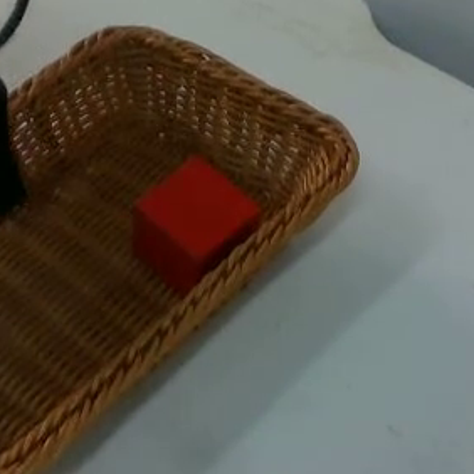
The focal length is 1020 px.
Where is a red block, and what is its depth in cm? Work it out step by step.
Pixel: (194, 219)
Edges: (148, 263), (229, 182)
Span in the image = sqrt((229 - 148)**2 + (263 - 182)**2) = 115 px
Physical span ~ 6.4 cm
Distance from the camera = focal length * physical span / span in the image = 1020 * 6.4 / 115 = 56.8 cm
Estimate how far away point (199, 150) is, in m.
0.647
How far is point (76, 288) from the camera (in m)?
0.583
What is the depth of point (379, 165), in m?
0.653
